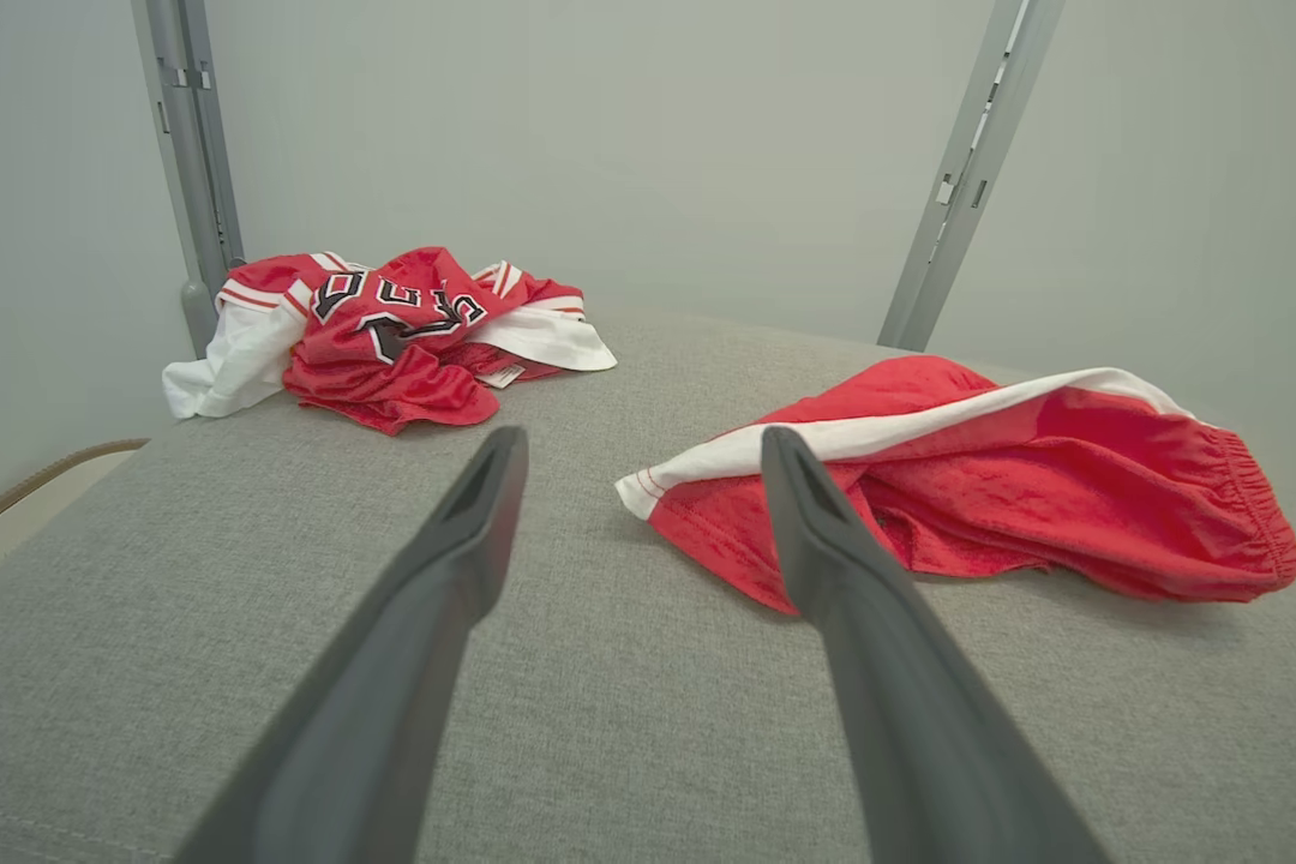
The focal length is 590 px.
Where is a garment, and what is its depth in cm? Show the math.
Pixel: (1043, 472)
Edges: (617, 491), (1262, 473)
Span in pixels = √((1262 − 617)² + (491 − 473)²) = 645 px
Physical span ≈ 29.7 cm
Distance from the camera = focal length × physical span ÷ span in pixels = 590 × 29.7 ÷ 645 = 27.2 cm
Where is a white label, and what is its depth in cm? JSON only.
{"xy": [505, 376], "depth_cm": 38.7}
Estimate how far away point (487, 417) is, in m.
0.35
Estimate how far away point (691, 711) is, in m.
0.22
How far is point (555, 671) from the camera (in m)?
0.23
